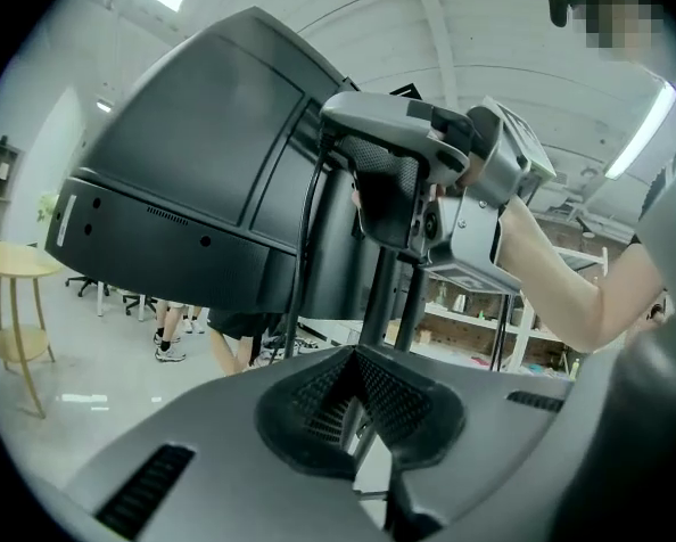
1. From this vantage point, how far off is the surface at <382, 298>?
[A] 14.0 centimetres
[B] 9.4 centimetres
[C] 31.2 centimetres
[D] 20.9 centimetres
C
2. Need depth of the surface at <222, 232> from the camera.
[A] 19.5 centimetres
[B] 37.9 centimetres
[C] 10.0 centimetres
A
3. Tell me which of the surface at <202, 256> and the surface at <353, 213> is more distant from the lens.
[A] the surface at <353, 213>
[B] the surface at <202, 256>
A
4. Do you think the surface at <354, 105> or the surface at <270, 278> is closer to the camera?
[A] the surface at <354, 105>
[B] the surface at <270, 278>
A
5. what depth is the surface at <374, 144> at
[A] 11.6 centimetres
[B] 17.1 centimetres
A
